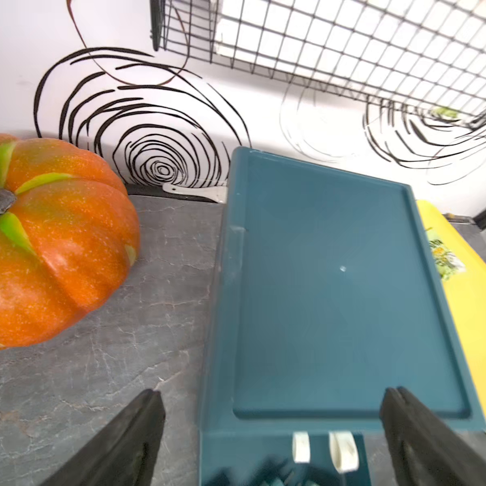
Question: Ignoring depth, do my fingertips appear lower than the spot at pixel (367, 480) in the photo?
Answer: No

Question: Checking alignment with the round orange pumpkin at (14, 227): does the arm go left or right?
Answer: Left

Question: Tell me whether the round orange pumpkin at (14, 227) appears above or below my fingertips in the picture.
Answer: Above

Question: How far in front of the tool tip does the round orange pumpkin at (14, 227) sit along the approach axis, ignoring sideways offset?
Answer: 0.164 m

